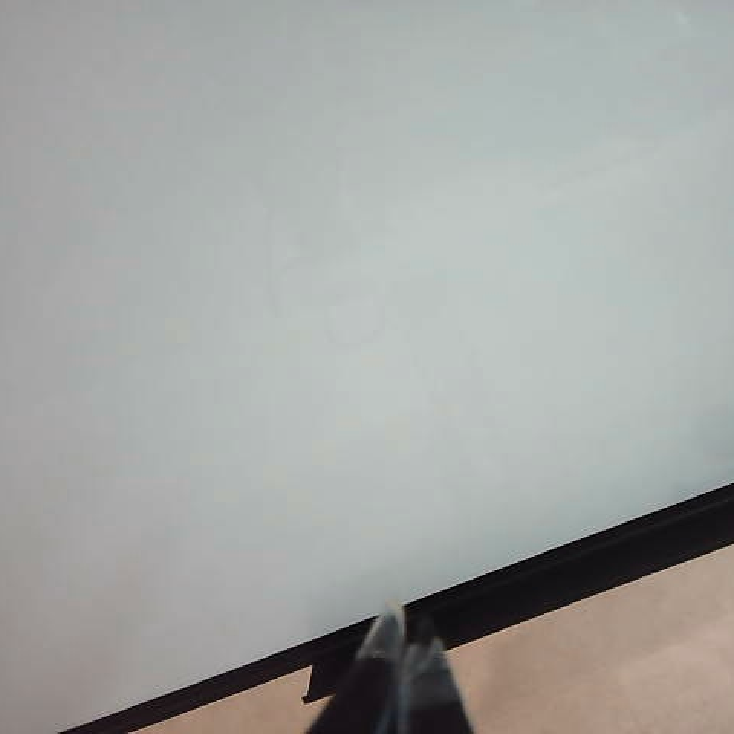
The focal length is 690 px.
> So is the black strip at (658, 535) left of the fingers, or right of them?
Right!
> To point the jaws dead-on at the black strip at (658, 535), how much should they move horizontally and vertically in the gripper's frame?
Right by 11.6 cm; down by 20.3 cm
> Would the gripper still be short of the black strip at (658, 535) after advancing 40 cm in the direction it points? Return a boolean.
false
